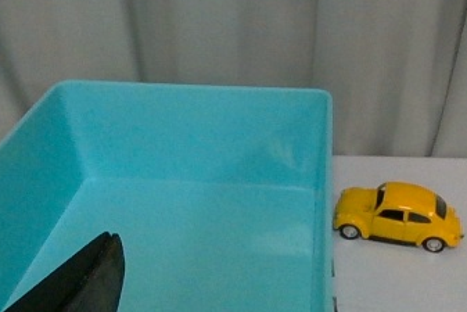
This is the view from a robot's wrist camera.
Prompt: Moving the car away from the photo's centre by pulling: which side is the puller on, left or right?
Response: right

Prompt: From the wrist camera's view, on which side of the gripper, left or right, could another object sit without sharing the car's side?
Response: left

